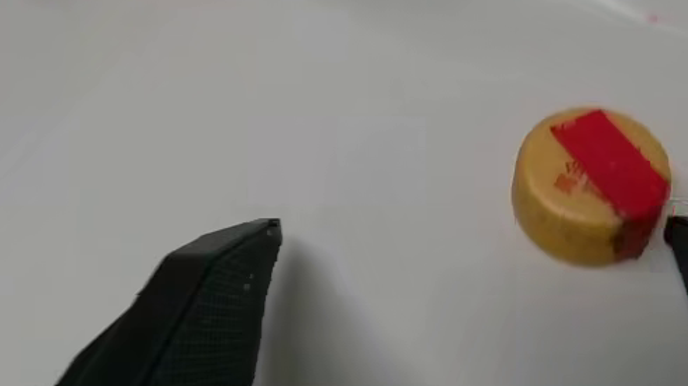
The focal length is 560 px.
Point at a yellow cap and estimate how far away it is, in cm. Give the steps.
Location: (576, 224)
Endpoints: (571, 262), (609, 110)
Size in the image = √((609 - 571)² + (262 - 110)²) = 157 px
True size ≈ 3.0 cm
Depth = focal length × true size / size in the image = 560 × 3.0 / 157 = 10.7 cm
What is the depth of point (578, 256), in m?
0.105
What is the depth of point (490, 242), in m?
0.112
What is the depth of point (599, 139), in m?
0.104
